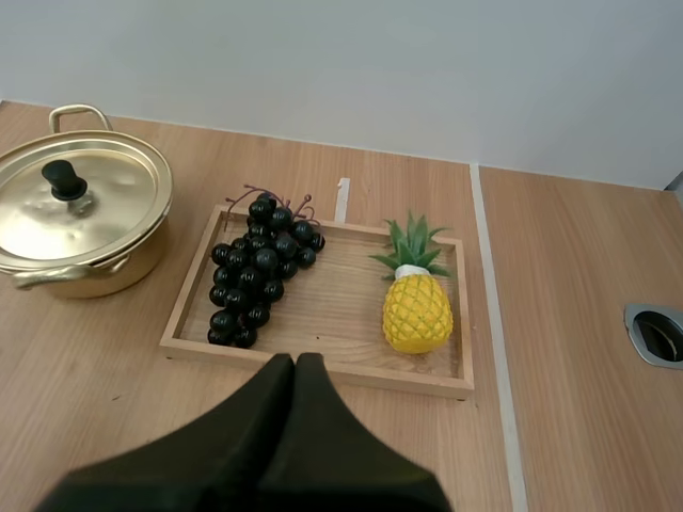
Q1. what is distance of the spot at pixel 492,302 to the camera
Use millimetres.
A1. The depth is 421 mm.

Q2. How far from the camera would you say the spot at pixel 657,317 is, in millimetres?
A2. 426 mm, roughly.

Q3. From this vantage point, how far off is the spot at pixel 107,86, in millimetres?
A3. Roughly 502 mm from the viewpoint.

